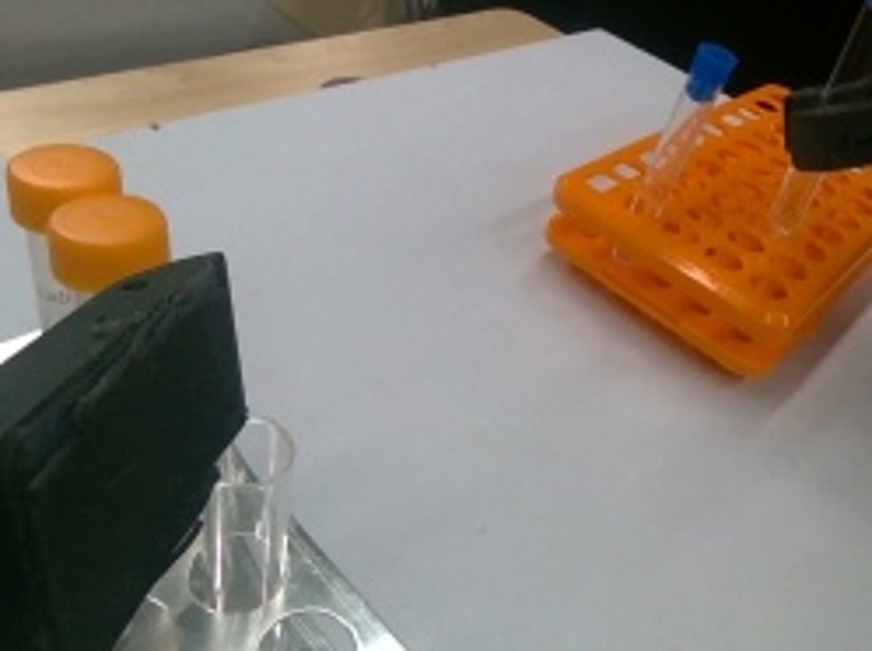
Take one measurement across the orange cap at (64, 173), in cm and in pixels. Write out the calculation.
Real span ≈ 1.9 cm
Edge pixels: (13, 202), (102, 153)
Apparent span = √((102 - 13)² + (202 - 153)²) = 102 px
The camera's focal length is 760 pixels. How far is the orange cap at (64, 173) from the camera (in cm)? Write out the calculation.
Distance from the camera = focal length · real span / apparent span = 760 · 1.9 / 102 = 14.2 cm
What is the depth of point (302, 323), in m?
0.312
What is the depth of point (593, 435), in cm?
29.9
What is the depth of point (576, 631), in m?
0.234
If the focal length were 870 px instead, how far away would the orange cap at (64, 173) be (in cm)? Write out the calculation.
Distance from the camera = focal length · real span / apparent span = 870 · 1.9 / 102 = 16.2 cm
